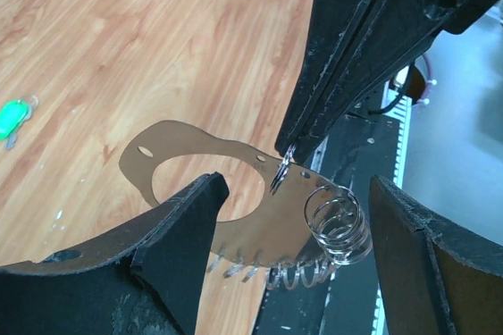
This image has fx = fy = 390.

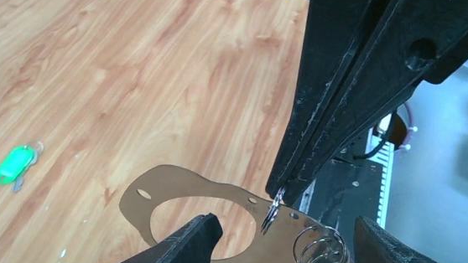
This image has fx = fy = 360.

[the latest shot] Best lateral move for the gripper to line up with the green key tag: left.
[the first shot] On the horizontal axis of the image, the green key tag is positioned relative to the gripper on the left.
